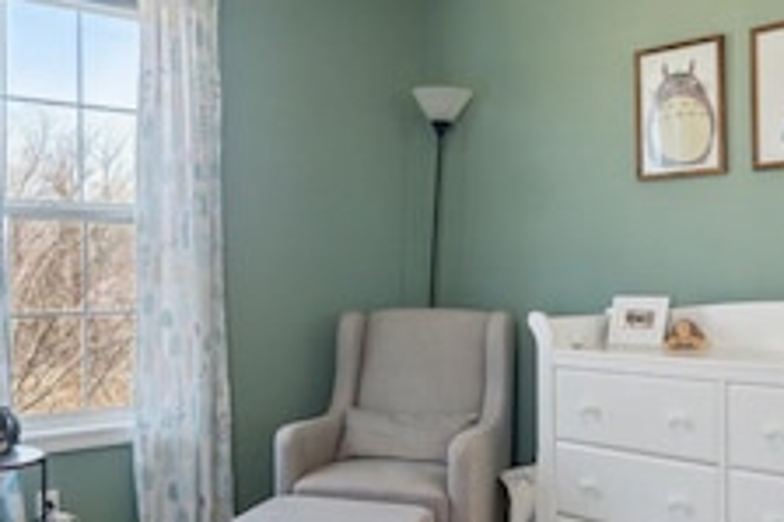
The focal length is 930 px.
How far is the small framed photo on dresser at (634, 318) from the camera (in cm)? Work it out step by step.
Edge pixels: (606, 321), (669, 321)
True span ≈ 21.7 cm
Span in the image = 669 - 606 = 63 px
Distance = focal length × true span / span in the image = 930 × 21.7 / 63 = 320.3 cm
